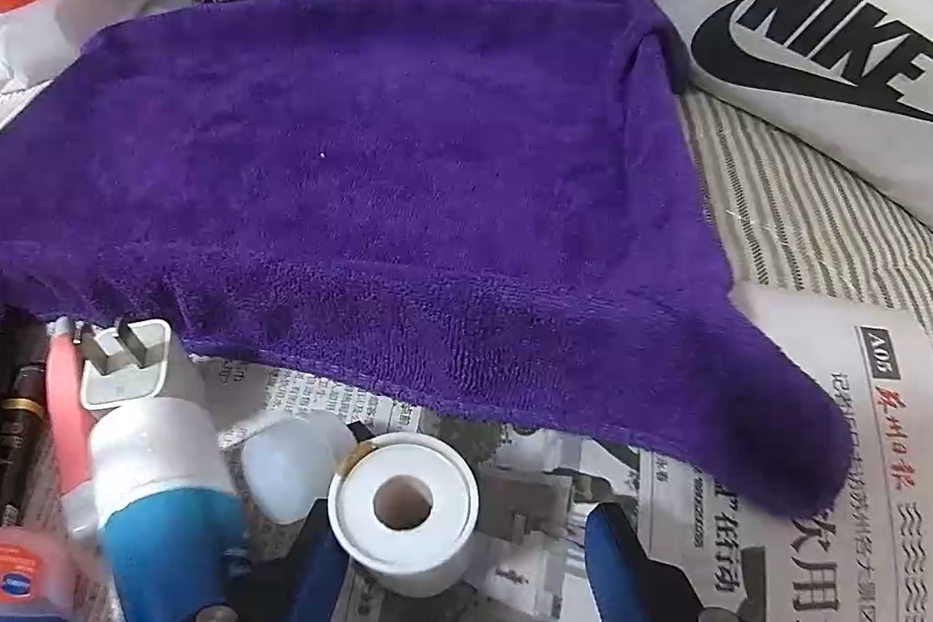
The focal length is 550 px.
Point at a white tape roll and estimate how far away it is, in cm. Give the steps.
Location: (406, 513)
Edges: (359, 563), (466, 464)
Size in pixels = √((466 − 359)² + (563 − 464)²) = 146 px
Physical size ≈ 2.9 cm
Depth = focal length × physical size ÷ size in pixels = 550 × 2.9 ÷ 146 = 10.9 cm
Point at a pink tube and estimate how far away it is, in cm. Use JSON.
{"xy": [66, 392], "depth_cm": 13.9}
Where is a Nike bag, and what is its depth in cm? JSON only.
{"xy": [859, 31], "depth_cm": 15.9}
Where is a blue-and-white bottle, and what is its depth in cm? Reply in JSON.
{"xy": [170, 508], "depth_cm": 9.9}
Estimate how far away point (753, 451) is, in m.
0.12
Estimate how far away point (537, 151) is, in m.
0.20
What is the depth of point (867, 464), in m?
0.13
